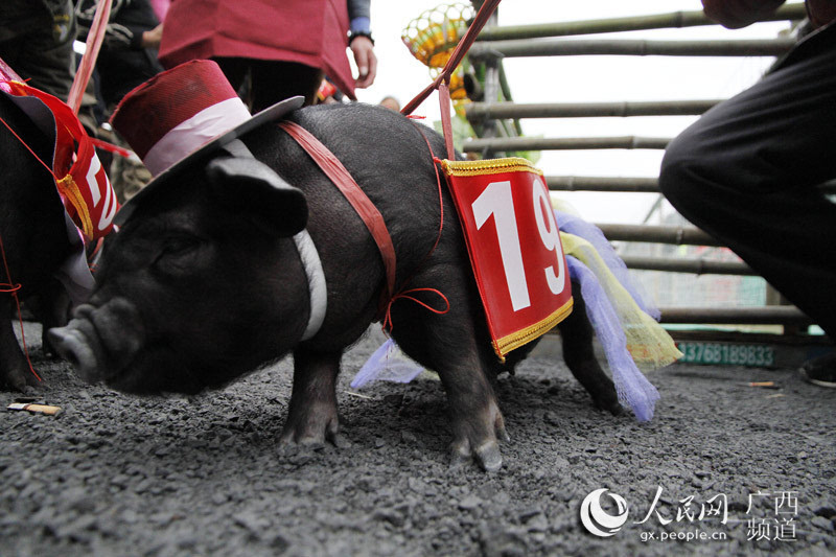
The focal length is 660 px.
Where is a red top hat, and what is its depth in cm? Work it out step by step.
Pixel: (186, 118)
Opposite edges: (121, 135), (301, 97)
Size in pixels = √((301 − 121)² + (135 − 97)²) = 184 px
Physical size ≈ 19.2 cm
Distance from the camera = focal length × physical size / size in pixels = 660 × 19.2 / 184 = 68.9 cm
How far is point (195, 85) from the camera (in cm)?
68.9
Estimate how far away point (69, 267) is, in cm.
100.0
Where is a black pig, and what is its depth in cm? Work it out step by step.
Pixel: (254, 280)
Opposite edges: (99, 268), (580, 301)
Size in pixels = √((580 − 99)² + (301 − 268)²) = 482 px
Physical size ≈ 50.6 cm
Distance from the camera = focal length × physical size / size in pixels = 660 × 50.6 / 482 = 69.3 cm
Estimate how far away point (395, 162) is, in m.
0.780
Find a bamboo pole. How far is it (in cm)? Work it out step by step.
Pixel: (627, 47)
Opposite edges: (470, 50), (793, 44)
Size in pixels = √((793 − 470)² + (50 − 44)²) = 323 px
Physical size ≈ 92.6 cm
Distance from the camera = focal length × physical size / size in pixels = 660 × 92.6 / 323 = 189.2 cm
